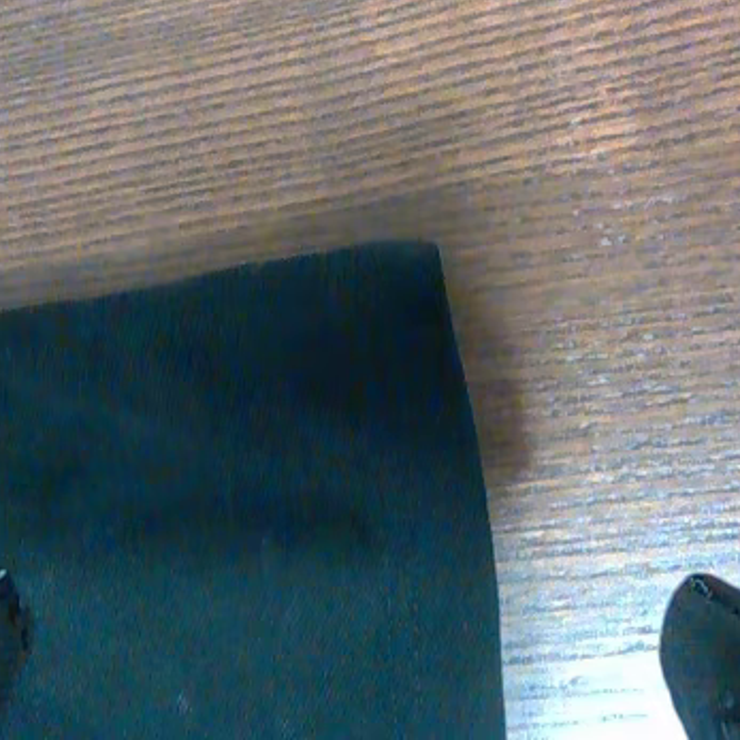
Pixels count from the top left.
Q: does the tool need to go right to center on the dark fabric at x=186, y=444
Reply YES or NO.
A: NO
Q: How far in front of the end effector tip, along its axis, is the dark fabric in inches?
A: approx. 1.9 inches
